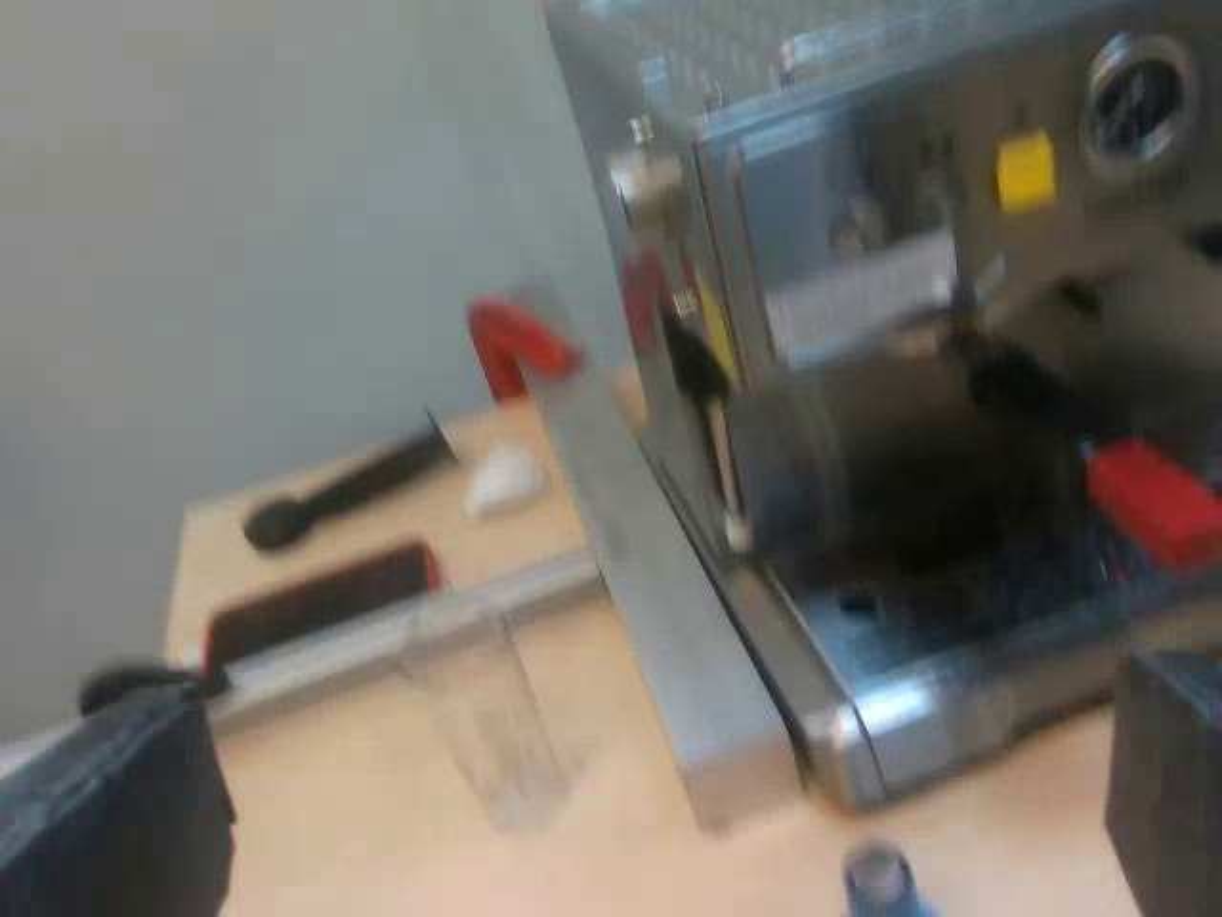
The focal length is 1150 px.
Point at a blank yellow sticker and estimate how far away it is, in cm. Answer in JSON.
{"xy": [1024, 170], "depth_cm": 39.1}
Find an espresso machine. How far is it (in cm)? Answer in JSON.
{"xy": [896, 289], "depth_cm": 40.6}
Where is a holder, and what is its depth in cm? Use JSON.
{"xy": [1127, 484], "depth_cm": 37.5}
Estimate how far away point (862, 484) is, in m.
0.59
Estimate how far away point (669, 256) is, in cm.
45.0
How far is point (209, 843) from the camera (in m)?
0.12
